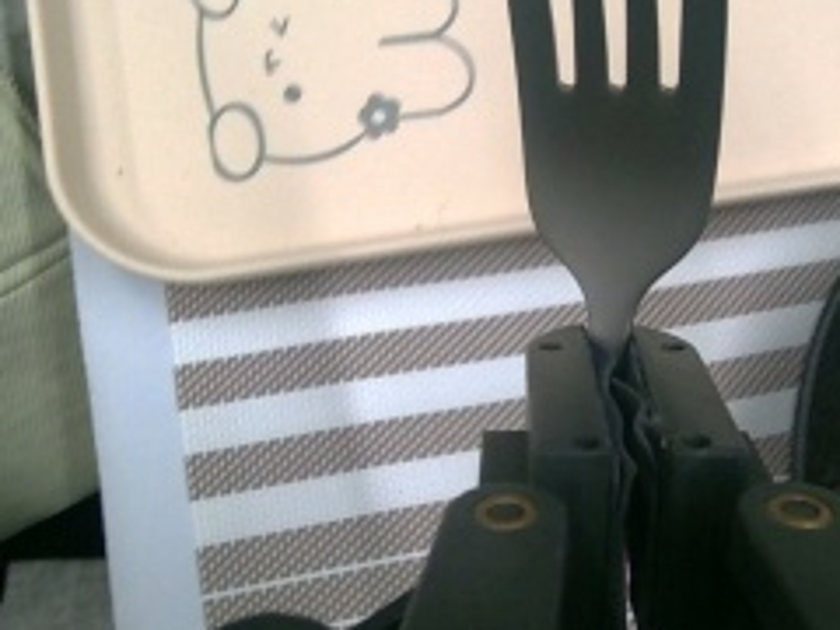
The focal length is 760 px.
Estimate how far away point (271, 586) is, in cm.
18.5
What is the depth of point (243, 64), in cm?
20.2
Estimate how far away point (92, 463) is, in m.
0.27
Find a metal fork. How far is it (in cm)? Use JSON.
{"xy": [617, 141], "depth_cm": 9.7}
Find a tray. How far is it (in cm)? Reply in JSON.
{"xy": [278, 99], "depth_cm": 20.2}
